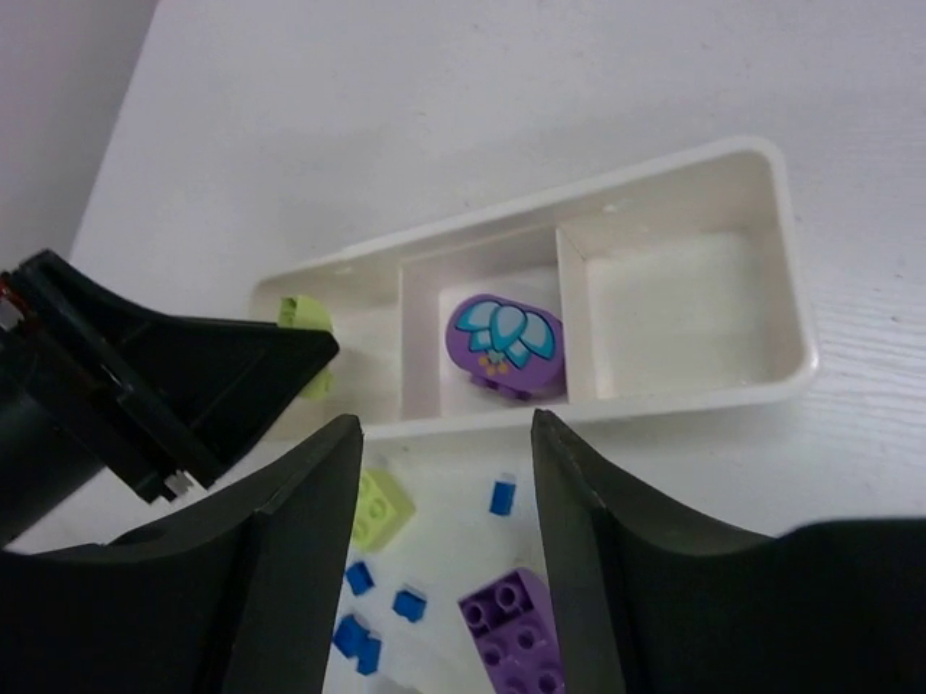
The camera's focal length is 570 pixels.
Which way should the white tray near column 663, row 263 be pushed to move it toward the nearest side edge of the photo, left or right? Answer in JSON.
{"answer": "right"}

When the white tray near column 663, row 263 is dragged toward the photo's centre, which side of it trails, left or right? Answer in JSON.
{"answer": "right"}

